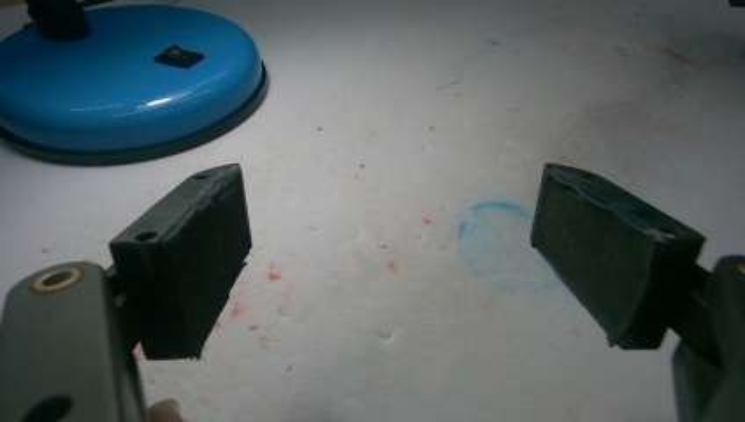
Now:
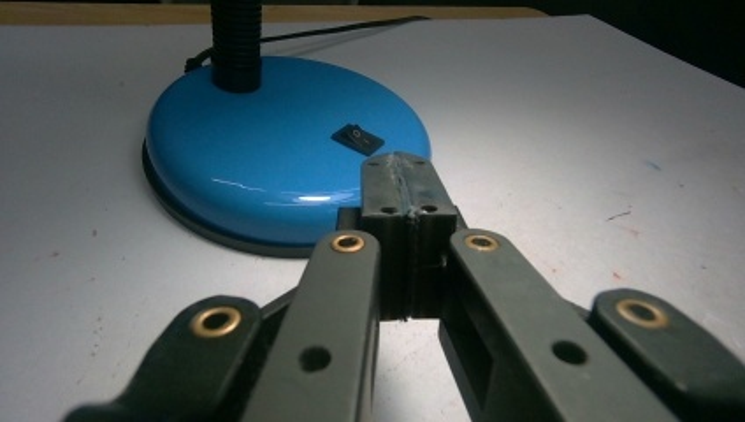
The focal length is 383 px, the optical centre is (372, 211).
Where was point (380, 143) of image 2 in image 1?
[200, 57]
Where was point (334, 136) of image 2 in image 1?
[156, 58]
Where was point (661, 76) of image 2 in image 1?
out of view
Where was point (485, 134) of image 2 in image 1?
[332, 44]
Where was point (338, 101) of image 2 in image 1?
[167, 33]
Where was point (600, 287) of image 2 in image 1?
[414, 138]
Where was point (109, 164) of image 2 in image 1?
out of view
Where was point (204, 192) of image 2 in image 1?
[33, 119]
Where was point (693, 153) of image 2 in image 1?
[535, 27]
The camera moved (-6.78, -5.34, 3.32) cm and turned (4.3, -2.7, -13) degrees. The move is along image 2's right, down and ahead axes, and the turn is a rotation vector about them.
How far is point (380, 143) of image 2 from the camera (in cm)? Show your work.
Match in image 1: (200, 57)
Lens distortion: small
Without the rotation = (200, 57) rotated by (-4.3, 2.7, 13) degrees = (260, 61)
Parallax in x = 260 - 380 = -120 px
Pixels from centre = 260 - 372 = -112 px
Depth = (focal length × move right - pixels from centre × move ahead) / parallax = (383 × (-6.78) - (-112) × 3.32) / (-120) = (-2596.74 - (-371.84)) / (-120) = -2224.9 / (-120) = 18.5 cm
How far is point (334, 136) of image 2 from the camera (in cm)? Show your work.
Match in image 1: (156, 58)
Lens distortion: small
Without the rotation = (156, 58) rotated by (-4.3, 2.7, 13) degrees = (219, 53)
Parallax in x = 219 - 334 = -115 px
Pixels from centre = 219 - 372 = -153 px
Depth = (focal length × move right - pixels from centre × move ahead) / parallax = (383 × (-6.78) - (-153) × 3.32) / (-115) = (-2596.74 - (-507.96)) / (-115) = -2088.78 / (-115) = 18.2 cm
